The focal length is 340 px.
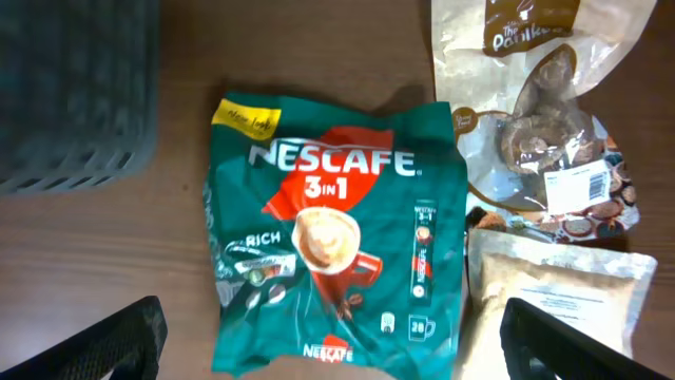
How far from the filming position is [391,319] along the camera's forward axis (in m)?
0.25

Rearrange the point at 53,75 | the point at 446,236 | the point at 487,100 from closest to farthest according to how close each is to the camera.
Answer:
the point at 53,75, the point at 446,236, the point at 487,100

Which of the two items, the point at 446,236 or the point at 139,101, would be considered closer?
the point at 446,236

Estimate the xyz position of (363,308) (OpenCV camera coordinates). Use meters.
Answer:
(0.021, 0.089, 0.253)

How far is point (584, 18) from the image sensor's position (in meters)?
0.26

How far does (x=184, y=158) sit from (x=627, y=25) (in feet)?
1.22

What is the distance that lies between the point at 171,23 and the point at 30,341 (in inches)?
12.94

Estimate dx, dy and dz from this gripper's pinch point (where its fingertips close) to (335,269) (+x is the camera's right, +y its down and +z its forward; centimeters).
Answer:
(0.1, 2.5, 16.0)

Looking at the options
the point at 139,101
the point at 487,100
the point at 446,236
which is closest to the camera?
the point at 446,236

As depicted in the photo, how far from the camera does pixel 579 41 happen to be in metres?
0.26

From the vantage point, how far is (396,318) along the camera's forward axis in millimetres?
248

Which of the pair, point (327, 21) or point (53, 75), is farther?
point (327, 21)

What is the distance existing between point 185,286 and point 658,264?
0.43 meters

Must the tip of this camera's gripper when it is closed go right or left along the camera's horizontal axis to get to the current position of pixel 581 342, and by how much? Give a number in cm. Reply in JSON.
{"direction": "right", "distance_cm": 5.0}

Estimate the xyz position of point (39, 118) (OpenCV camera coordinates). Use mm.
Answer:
(-151, -36, 174)

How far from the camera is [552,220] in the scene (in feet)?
0.95

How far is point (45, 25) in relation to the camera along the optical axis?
177 mm

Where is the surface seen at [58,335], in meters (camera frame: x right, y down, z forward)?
(-0.259, 0.137, 0.319)

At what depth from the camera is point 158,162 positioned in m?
0.32

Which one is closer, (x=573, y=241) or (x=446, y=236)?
(x=446, y=236)

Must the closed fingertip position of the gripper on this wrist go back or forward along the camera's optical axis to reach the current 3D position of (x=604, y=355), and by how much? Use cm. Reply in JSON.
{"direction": "back", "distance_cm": 3.1}

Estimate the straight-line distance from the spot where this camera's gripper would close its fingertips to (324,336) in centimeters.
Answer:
17.9

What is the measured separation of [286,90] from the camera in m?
0.32

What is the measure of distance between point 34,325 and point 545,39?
51.8 cm

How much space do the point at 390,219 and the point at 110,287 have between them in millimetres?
270

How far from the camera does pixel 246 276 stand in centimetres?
24.9

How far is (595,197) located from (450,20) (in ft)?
0.62
